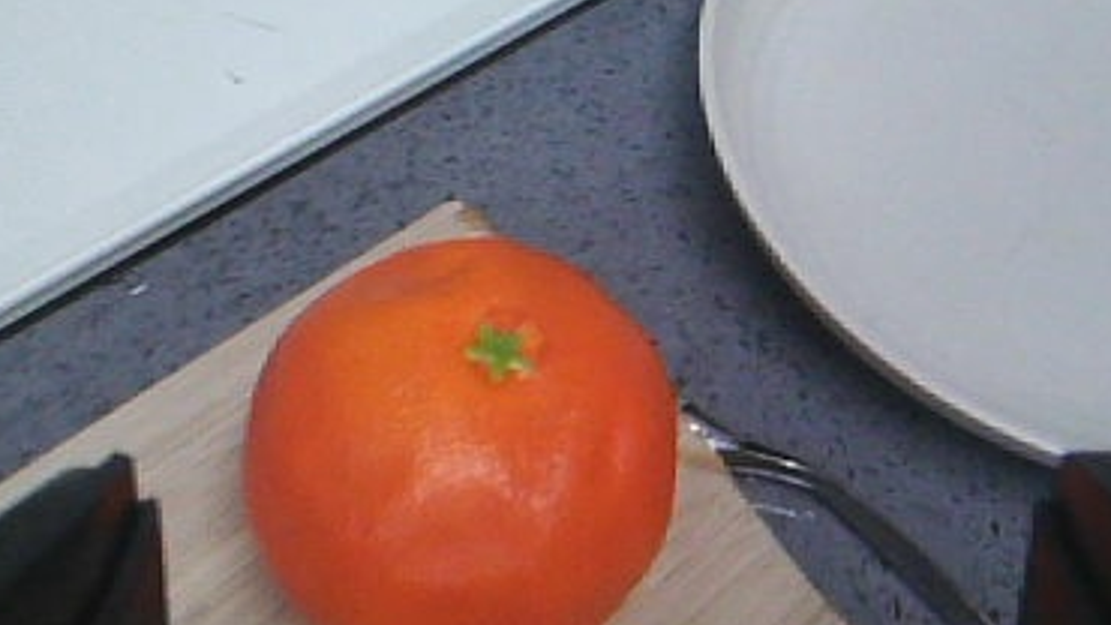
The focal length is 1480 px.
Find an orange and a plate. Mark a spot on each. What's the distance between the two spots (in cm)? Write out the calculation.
Orange: pixel (457, 473), depth ≈ 22.0 cm
Plate: pixel (1106, 127), depth ≈ 36.3 cm
Offset in the image plane ≈ 15.7 cm
Depth offset = 36.3 − 22.0 = 14.3 cm
Straight-line distance = √(offset in the image plane² + depth offset²) = √(15.7² + 14.3²) = 21.2 cm
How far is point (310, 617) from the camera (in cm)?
23.1
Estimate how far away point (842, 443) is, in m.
0.305
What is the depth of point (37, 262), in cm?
30.0
